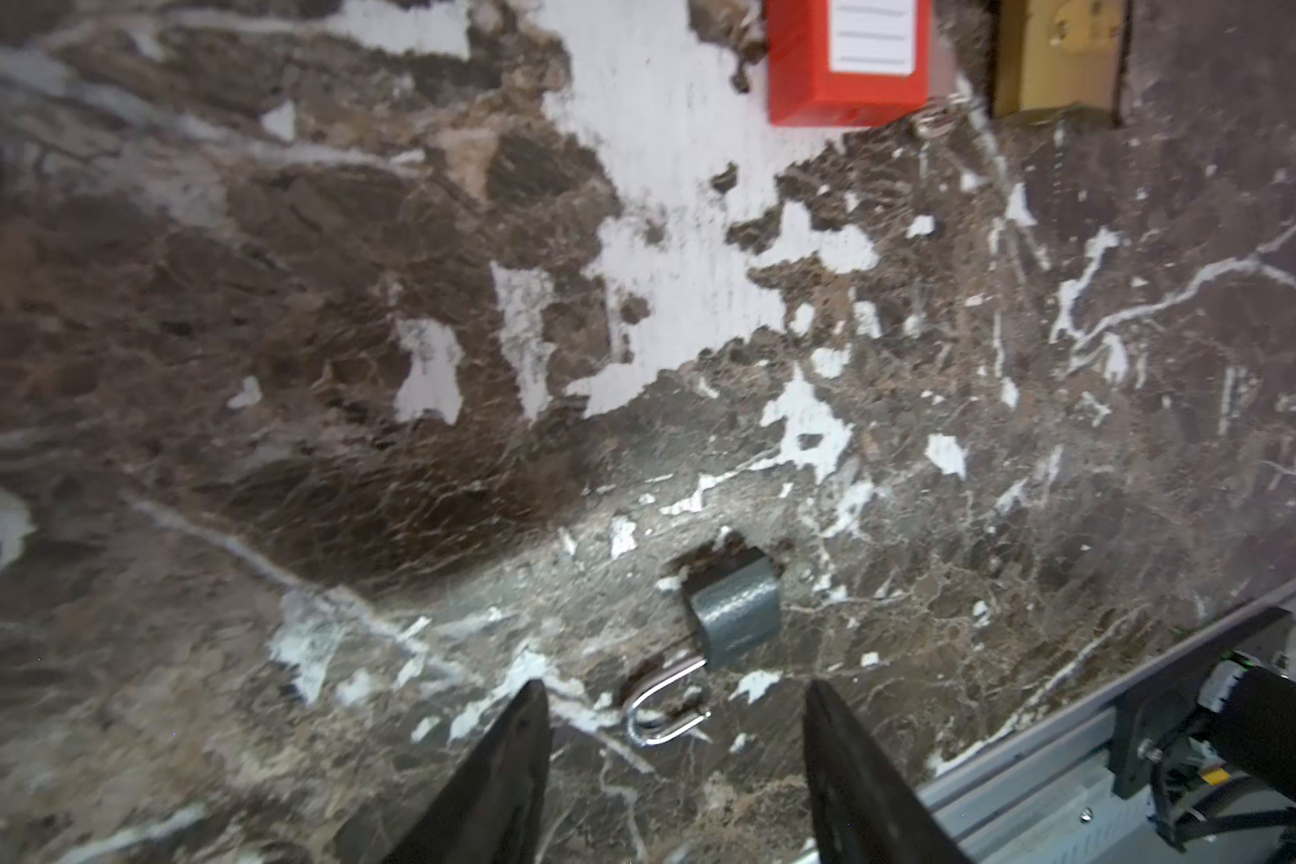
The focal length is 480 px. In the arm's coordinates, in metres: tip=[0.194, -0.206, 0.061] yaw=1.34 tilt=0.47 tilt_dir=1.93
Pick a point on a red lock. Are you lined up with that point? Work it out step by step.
Red lock: pixel (847, 49)
Spot straight below the gripper: (595, 577)
Offset right in the picture ≈ 0.061 m
Offset up in the picture ≈ 0.130 m
Picture right, in the arm's axes = (cos(yaw), sin(yaw)) = (cos(1.34), sin(1.34)) = (0.229, 0.973)
Picture up, in the arm's axes = (-sin(yaw), cos(yaw)) = (-0.973, 0.229)
Move = offset right × picture right + offset up × picture up = 0.061 × (0.229, 0.973) + 0.130 × (-0.973, 0.229) = (-0.113, 0.089) m
New position = tip + move = (0.194, -0.206) + (-0.113, 0.089) = (0.081, -0.117) m
Length of the move = √((-0.113)² + 0.089²) = 0.144 m
Lined up (within 0.02 m)? 0.144 ≥ 0.02, so no
